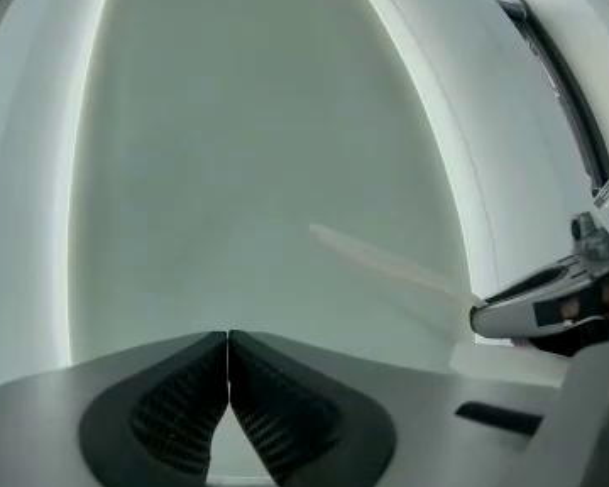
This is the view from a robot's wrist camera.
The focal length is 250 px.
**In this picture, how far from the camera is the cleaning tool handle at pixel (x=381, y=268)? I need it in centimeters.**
47.9 cm

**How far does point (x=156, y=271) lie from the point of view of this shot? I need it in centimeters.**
42.1 cm

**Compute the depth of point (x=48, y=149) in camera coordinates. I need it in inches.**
13.4 in

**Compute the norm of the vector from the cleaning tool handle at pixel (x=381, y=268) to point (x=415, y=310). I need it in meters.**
0.103 m

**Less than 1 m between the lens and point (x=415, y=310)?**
Yes

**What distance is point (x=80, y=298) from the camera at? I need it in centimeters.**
39.0 cm

